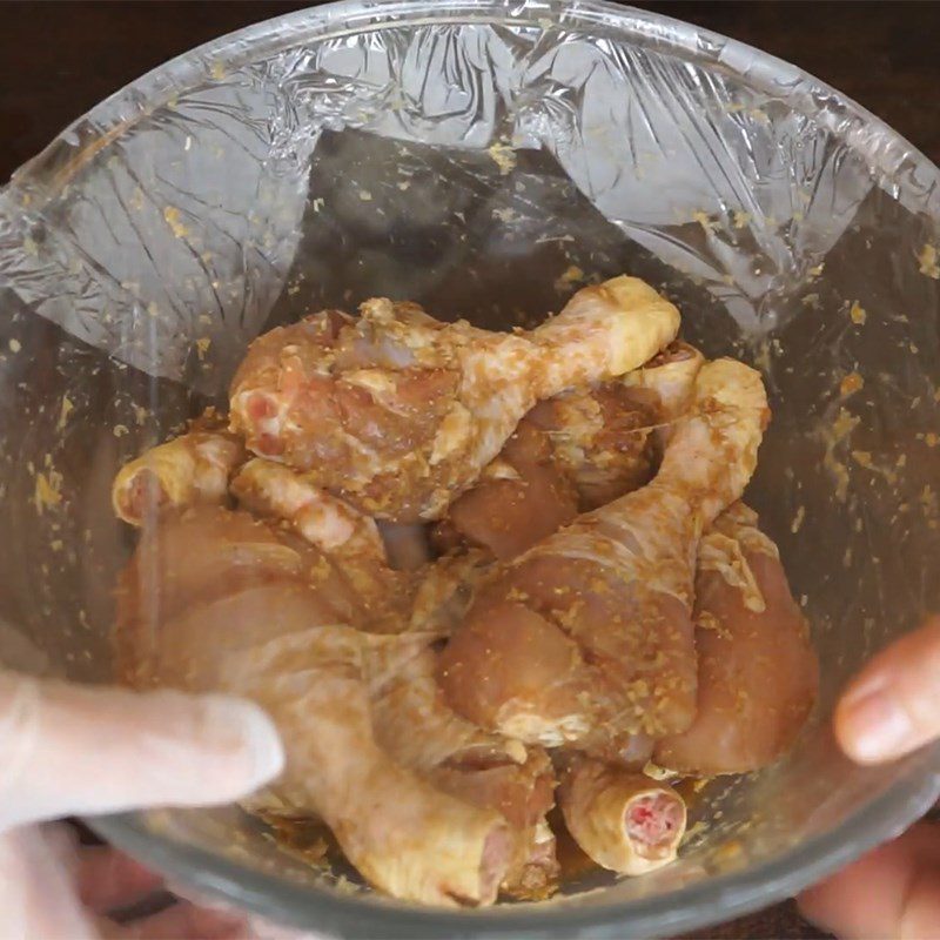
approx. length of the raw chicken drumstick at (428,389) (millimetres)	120
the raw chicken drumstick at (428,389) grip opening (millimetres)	53
